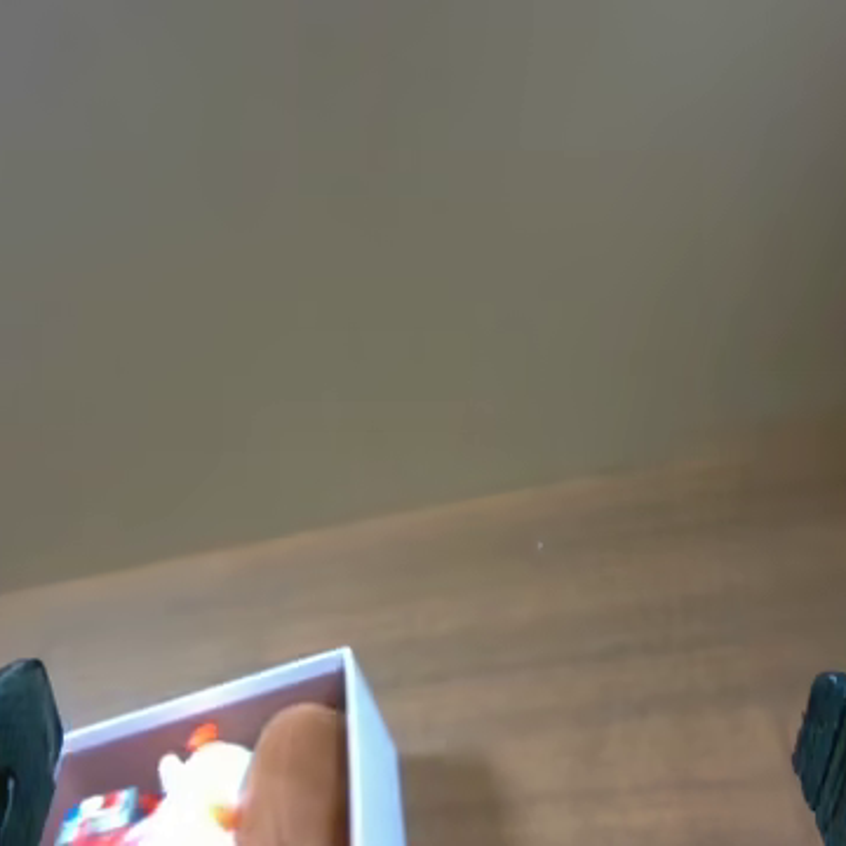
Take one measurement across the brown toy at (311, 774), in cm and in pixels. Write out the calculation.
Real size ≈ 5.1 cm
Edges: (250, 774), (346, 774)
Size in the image = 346 - 250 = 96 px
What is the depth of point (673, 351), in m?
0.639
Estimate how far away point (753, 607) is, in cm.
50.1
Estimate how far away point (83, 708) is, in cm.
60.8
